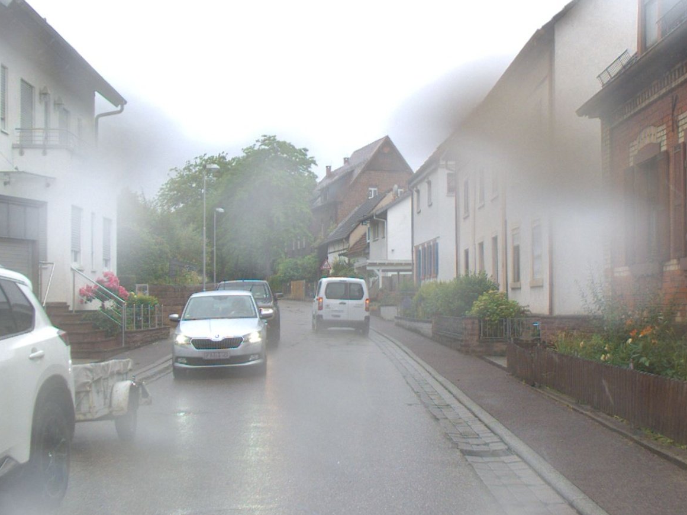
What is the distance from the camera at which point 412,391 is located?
47.4 ft

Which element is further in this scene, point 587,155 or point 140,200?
point 140,200

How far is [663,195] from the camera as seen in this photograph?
14.1 metres

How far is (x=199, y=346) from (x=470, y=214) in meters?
19.9

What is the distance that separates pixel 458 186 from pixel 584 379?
26482mm

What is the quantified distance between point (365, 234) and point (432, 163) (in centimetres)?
2991

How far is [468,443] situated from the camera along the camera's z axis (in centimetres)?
971

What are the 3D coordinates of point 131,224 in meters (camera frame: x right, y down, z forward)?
(-7.83, -1.16, 35.48)

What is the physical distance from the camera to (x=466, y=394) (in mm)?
13560

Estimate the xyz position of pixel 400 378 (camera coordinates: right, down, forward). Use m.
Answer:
(0.99, 1.98, 16.31)

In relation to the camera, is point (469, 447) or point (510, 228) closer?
point (469, 447)

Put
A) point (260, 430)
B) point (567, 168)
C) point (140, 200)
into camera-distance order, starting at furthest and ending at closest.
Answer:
point (140, 200) > point (567, 168) > point (260, 430)

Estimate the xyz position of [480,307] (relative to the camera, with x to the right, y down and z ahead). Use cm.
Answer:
(306, 108, 2134)

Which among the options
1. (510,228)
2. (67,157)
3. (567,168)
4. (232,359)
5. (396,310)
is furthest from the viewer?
(396,310)

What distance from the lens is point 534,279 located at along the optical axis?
23482mm

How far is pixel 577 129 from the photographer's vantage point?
2090cm

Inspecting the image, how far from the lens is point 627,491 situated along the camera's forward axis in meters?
6.98

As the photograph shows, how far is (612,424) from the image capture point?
10007 millimetres

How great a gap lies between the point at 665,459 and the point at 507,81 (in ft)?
59.8

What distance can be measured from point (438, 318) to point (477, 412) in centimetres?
1503

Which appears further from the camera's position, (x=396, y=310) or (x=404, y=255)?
(x=404, y=255)

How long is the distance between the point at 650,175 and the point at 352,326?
1729cm

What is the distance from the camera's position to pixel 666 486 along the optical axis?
7185mm
